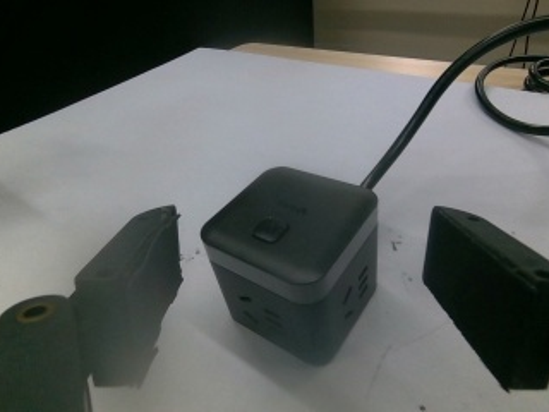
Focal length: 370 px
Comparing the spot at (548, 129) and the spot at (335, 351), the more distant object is the spot at (548, 129).
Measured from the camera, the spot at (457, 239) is 8 centimetres away.
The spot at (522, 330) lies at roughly 6 centimetres from the camera.
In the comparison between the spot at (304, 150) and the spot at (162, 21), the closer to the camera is the spot at (304, 150).
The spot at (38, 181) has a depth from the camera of 33 centimetres.
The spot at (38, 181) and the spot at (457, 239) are 36 centimetres apart.
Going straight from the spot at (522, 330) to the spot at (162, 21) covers 90 centimetres.
